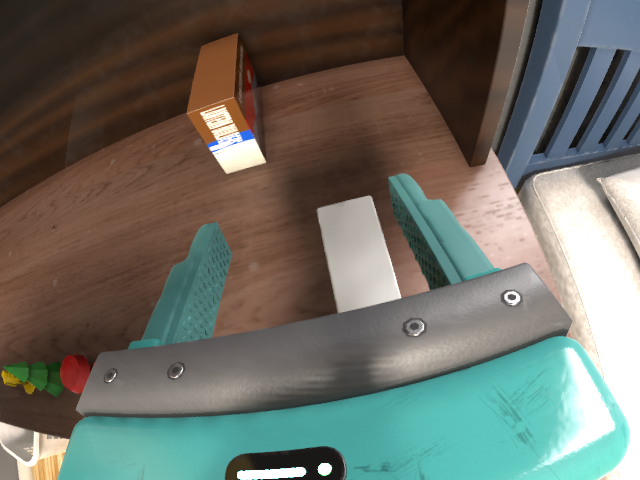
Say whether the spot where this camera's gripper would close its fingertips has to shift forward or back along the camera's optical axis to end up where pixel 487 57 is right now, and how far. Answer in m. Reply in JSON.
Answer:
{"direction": "forward", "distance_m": 0.050}

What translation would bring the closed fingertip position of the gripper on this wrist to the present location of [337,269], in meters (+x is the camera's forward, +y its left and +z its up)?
(0.031, -0.017, -0.027)

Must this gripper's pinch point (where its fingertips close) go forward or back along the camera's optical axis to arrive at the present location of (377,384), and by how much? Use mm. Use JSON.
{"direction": "back", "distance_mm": 101}

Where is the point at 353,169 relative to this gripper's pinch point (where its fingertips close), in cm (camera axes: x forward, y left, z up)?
(18.3, -4.1, 6.2)

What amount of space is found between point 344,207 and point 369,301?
61mm

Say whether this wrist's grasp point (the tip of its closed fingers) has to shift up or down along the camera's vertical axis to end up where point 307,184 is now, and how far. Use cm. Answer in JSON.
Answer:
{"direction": "up", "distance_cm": 4.7}

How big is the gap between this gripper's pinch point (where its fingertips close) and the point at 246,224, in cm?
19.0

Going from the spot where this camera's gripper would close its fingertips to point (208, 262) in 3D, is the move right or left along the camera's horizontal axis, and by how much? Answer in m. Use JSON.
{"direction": "left", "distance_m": 0.039}

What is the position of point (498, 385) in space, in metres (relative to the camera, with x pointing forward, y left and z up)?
(0.043, -0.028, -0.023)

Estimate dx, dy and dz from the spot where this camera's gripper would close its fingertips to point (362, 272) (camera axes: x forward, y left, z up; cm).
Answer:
(2.7, -3.0, -2.9)

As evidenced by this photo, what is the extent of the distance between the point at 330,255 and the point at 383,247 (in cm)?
3.0

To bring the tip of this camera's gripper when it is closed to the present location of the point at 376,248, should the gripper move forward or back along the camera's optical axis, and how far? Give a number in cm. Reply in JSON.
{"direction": "forward", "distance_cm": 3.2}

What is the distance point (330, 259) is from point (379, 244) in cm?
2.9

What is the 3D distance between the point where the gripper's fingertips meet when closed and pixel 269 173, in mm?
217

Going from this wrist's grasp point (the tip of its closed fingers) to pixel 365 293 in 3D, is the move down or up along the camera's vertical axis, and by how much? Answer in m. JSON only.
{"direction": "down", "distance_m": 0.039}

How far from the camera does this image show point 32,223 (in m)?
0.426

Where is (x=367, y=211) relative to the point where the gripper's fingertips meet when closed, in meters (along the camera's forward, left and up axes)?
(0.044, -0.035, 0.006)

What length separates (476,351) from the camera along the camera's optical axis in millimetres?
50

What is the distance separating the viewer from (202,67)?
1.028ft

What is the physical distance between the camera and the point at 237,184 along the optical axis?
1.168 ft
